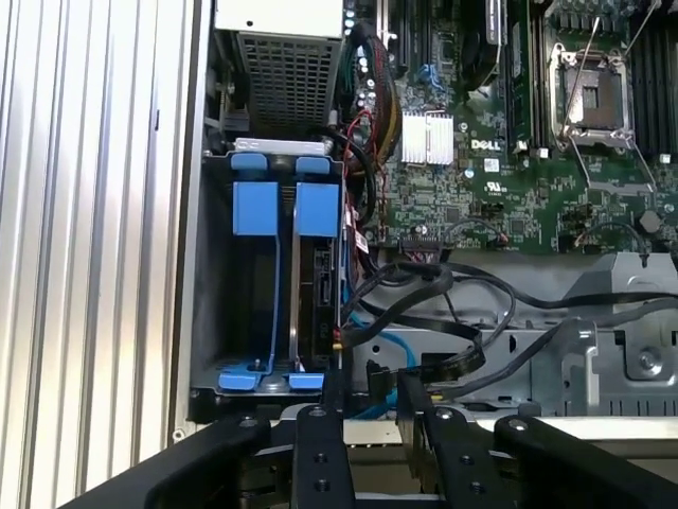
For this image, determine the depth of the green motherboard at (x=477, y=159). [inches] No need to be exact.
14 in
If you stretched a string from the spot at (x=317, y=292) straight to the green motherboard at (x=477, y=159), how long would it be, in inches? No need to be exact.
9 in
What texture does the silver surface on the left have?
long parallel ridges
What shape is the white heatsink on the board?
roughly square
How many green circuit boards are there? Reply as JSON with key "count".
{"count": 1}
